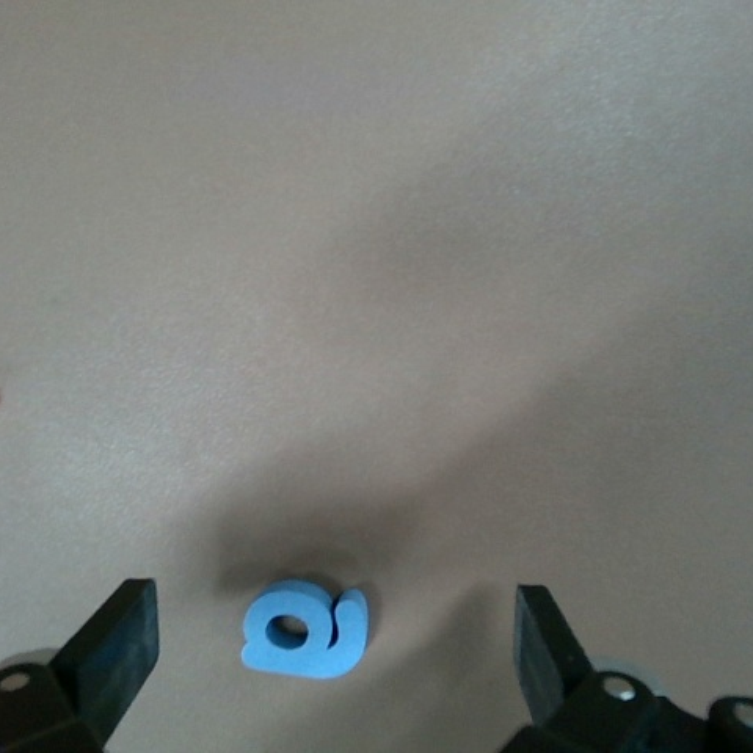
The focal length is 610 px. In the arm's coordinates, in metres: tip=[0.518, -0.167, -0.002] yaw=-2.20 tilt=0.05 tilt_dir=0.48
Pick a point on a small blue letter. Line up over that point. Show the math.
Small blue letter: pixel (305, 629)
Where the gripper would land: (336, 613)
Gap right in the image ≈ -0.010 m
Gap up in the image ≈ -0.007 m
Image right, in the arm's axes = (cos(yaw), sin(yaw)) = (cos(-2.20), sin(-2.20)) = (-0.589, -0.808)
Image up, in the arm's axes = (-sin(yaw), cos(yaw)) = (0.808, -0.589)
Move = gap right · image right + gap up · image up = -0.010 · (-0.589, -0.808) + (-0.007) · (0.808, -0.589) = (0.000, 0.012) m
Target = tip + move = (0.518, -0.167) + (0.000, 0.012) = (0.518, -0.155) m
Length of the move = √(0.000² + 0.012²) = 0.012 m
Already lined up (within 0.02 m)? 0.012 < 0.02, so yes
